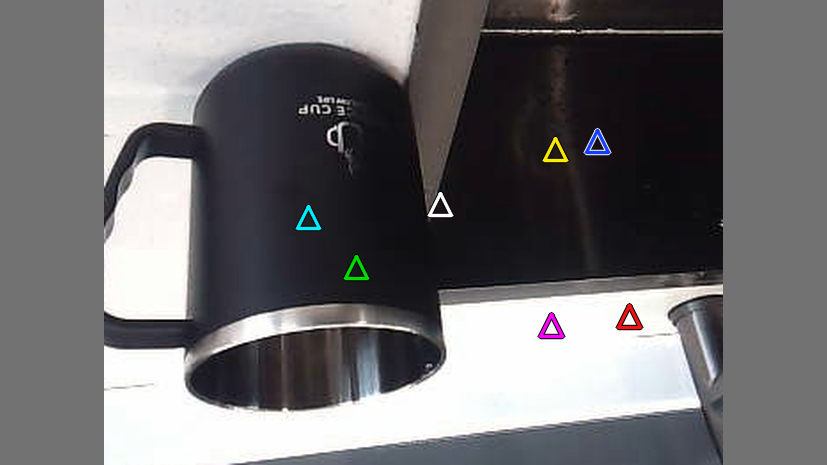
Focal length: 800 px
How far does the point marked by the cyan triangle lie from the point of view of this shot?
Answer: approx. 26.0cm
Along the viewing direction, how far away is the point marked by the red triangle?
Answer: approx. 58.7cm
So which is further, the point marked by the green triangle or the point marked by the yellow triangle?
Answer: the point marked by the yellow triangle
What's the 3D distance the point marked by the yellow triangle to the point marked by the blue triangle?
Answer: approx. 3.1cm
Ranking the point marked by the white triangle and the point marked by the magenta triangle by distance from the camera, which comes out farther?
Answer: the point marked by the magenta triangle
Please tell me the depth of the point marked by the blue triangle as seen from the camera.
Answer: approx. 52.4cm
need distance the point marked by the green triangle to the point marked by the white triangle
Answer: approx. 24.6cm
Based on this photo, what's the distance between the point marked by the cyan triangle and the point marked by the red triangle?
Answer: approx. 38.6cm
